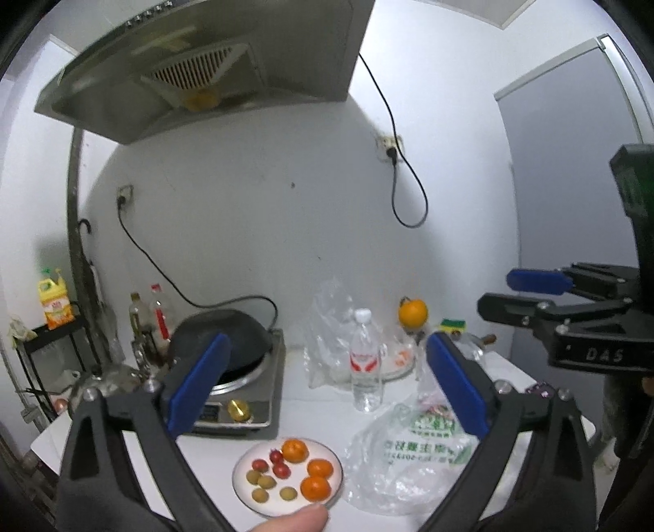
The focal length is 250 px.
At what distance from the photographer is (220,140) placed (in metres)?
0.728

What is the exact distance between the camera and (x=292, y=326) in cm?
82.1

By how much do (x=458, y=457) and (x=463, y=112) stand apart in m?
1.086

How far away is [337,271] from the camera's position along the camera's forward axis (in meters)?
0.803

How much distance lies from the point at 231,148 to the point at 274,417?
2.611ft

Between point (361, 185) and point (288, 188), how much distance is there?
233 millimetres

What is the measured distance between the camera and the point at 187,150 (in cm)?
72.4

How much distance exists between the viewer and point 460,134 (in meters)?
0.762

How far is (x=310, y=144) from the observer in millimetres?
748

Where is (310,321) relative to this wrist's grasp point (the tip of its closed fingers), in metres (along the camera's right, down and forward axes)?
(-0.036, 0.108, 0.492)

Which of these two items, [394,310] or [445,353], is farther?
[394,310]

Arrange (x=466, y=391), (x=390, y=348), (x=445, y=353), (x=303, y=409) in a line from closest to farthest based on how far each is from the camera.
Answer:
1. (x=466, y=391)
2. (x=445, y=353)
3. (x=303, y=409)
4. (x=390, y=348)

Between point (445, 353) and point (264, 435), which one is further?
point (264, 435)

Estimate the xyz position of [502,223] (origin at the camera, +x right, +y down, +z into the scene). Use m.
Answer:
(0.705, -0.164, 0.811)

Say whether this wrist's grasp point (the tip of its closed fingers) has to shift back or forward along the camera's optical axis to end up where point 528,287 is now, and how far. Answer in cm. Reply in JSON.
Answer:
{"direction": "forward", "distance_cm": 2.2}

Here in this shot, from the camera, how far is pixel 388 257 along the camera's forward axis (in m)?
0.805

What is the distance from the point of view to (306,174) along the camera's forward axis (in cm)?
76.0

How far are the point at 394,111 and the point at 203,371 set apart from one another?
3.035ft

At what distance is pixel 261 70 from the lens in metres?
0.560

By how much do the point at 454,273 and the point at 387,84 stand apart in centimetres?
74.0

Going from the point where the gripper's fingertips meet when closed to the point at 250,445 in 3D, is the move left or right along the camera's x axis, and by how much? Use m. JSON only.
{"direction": "left", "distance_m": 0.148}

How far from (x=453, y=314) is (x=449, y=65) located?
104.3cm

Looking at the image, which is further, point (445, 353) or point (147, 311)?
point (147, 311)

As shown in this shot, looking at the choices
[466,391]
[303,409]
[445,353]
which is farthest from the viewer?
[303,409]

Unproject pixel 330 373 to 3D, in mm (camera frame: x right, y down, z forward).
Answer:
(14, 269, 581)

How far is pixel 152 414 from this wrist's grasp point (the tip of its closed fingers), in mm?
94

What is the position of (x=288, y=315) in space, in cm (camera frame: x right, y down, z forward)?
(-12.2, 16.8, 81.5)
